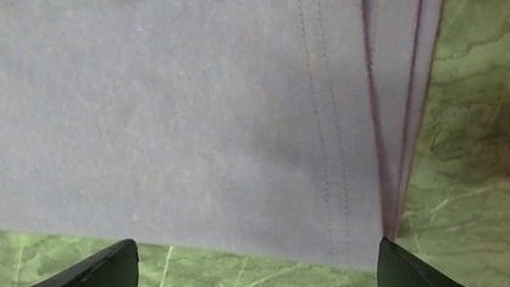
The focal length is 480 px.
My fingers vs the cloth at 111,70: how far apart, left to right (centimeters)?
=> Left: 5.9 cm
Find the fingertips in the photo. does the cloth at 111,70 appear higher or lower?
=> Higher
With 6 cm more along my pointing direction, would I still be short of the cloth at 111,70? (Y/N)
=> Y
